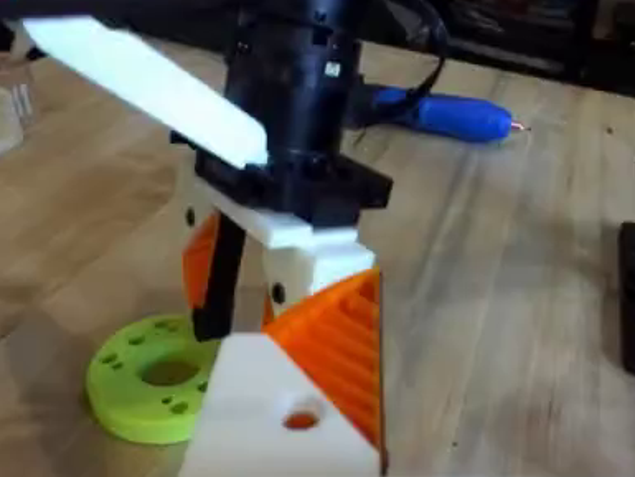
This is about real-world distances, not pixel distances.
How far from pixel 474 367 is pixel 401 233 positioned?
0.521ft

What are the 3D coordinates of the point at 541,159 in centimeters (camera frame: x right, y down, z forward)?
(25.1, -8.9, 65.7)

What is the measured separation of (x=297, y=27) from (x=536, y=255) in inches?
13.42

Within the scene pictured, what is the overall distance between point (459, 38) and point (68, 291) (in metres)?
1.653

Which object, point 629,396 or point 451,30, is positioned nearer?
point 629,396

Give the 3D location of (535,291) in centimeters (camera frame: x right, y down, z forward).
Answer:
(17.2, 4.2, 45.9)

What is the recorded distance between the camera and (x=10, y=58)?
61.9 centimetres

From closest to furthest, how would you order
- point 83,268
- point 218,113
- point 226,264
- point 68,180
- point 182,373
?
point 218,113 < point 226,264 < point 182,373 < point 83,268 < point 68,180

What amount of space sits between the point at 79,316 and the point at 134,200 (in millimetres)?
147

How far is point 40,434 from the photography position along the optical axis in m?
0.332

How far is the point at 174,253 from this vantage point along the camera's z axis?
475 mm

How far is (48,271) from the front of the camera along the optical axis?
1.470 feet

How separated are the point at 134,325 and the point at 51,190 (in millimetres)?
221

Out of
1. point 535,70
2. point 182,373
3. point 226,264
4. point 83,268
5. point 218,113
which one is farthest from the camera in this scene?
point 535,70

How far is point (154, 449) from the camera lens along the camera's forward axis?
32.6 centimetres

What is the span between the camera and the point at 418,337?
0.408m

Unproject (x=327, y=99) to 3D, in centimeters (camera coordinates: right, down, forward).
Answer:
(0.5, -5.7, 25.1)

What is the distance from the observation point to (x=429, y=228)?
0.525 meters

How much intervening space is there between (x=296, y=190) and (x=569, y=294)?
0.303m

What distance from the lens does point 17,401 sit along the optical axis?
35.0 centimetres

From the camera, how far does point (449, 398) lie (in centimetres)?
36.4

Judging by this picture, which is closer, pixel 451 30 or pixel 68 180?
pixel 68 180

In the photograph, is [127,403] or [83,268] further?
[83,268]
